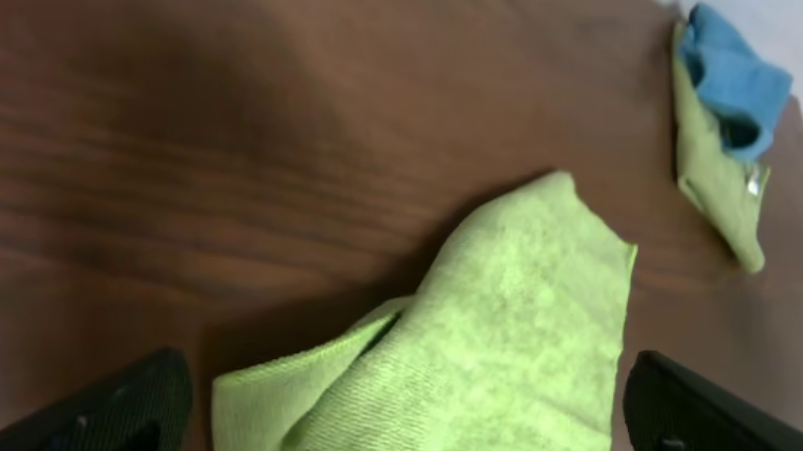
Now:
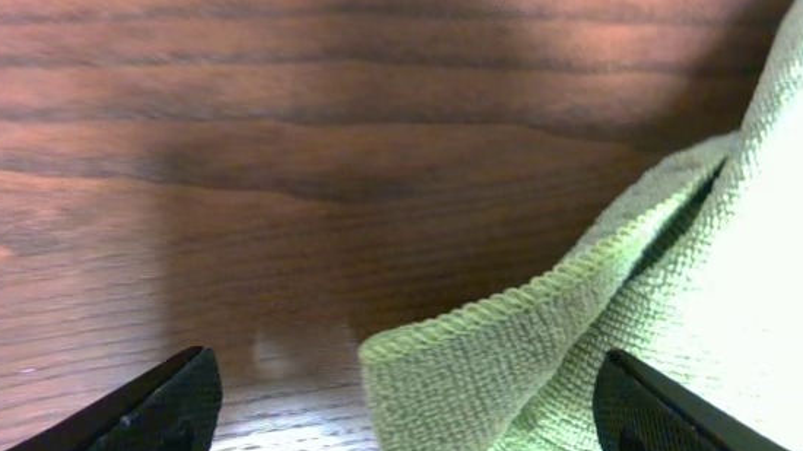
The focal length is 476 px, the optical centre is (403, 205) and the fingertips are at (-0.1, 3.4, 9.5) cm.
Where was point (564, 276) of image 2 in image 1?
[328, 349]
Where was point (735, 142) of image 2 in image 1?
[412, 298]
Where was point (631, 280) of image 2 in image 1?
[360, 356]
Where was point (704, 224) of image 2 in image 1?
[394, 333]
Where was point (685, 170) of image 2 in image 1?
[388, 307]
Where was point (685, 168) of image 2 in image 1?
[389, 307]
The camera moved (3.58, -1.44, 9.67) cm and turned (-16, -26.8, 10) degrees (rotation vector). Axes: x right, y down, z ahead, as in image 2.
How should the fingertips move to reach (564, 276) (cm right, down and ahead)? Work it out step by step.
Match in image 1: (328, 349)
Lens distortion: small
With the camera's turn undone = (328, 349) rotated by (16, 26.8, -10) degrees = (570, 204)
Parallax in y = 204 − 276 = -72 px
Pixels from centre = 204 − 205 = -1 px
Depth = (focal length × move down − pixels from centre × move ahead) / parallax = (476 × (-1.44) − (-1) × 9.67) / (-72) = (-685.44 − (-9.67)) / (-72) = -675.77 / (-72) = 9.4 cm
Right of the camera = (x − centre x) × depth / focal length = (564 − 403) × 9.4 / 476 = 3.2 cm
Down from the camera = (y − centre y) × depth / focal length = (276 − 205) × 9.4 / 476 = 1.4 cm
Offset = (right, down, depth) − fingertips = (3.2, 1.4, 9.4) − (-0.1, 3.4, 9.5) = (3.3, -2.0, -0.1) cm
Between the fingers? no
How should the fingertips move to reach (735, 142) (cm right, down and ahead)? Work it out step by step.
Match in image 1: (412, 298)
Lens distortion: too large to triangulate
Depth by eye ≈ 11.0 cm
Right of the camera = (x − centre x) × depth / focal length = (735 − 403) × 11.0 / 476 = 7.7 cm
Down from the camera = (y − centre y) × depth / focal length = (142 − 205) × 11.0 / 476 = -1.5 cm
Offset = (right, down, depth) − fingertips = (7.7, -1.5, 11.0) − (-0.1, 3.4, 9.5) = (7.8, -4.9, 1.5) cm
Between the fingers? no
